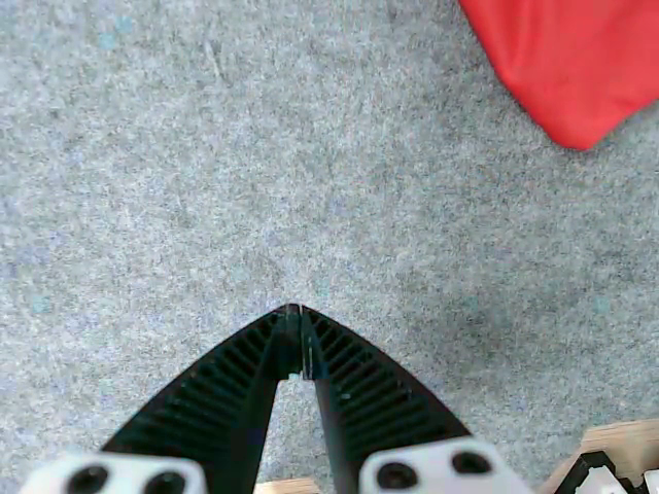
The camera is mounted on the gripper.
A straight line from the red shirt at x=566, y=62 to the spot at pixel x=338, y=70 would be 3.9 inches long.
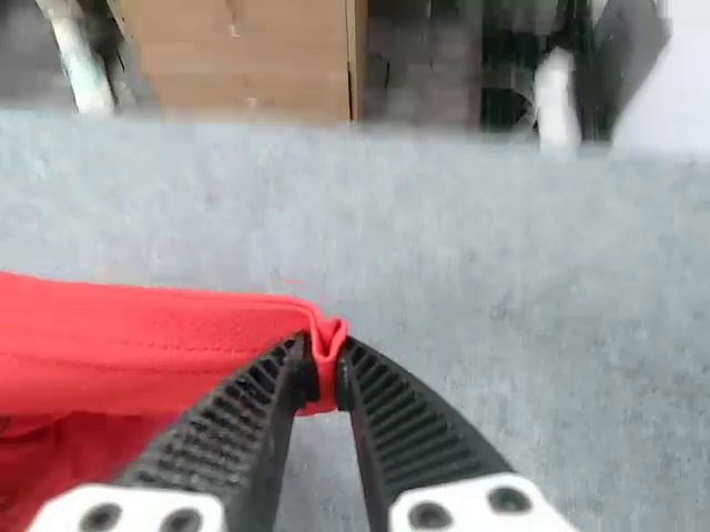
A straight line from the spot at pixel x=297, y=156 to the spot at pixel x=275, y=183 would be 1.1 inches long.
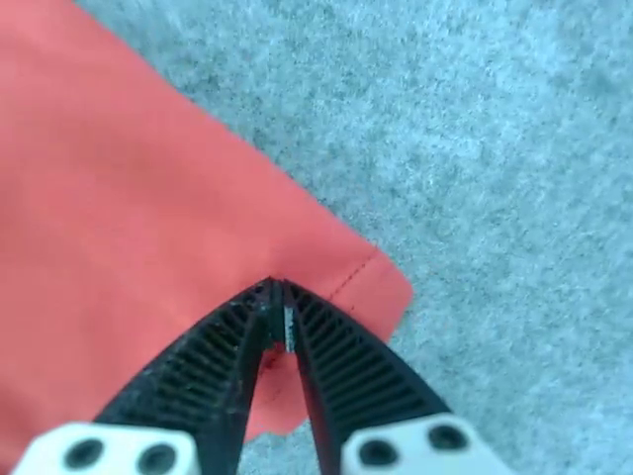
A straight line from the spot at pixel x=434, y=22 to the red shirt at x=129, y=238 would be 4.3 inches long.
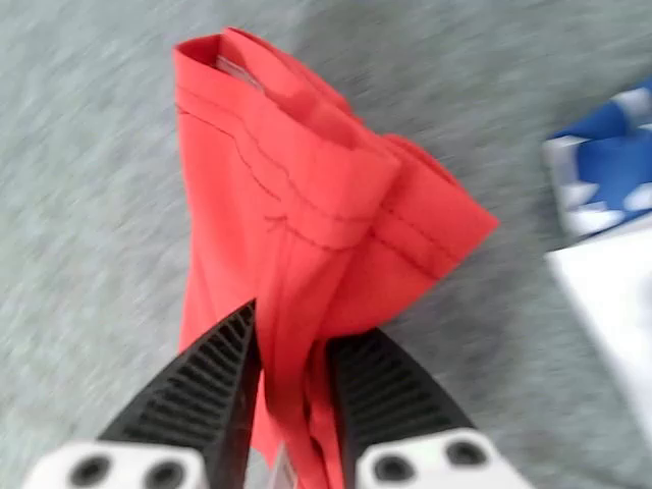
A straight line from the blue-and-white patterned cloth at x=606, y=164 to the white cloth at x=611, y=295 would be 1.9 inches long.
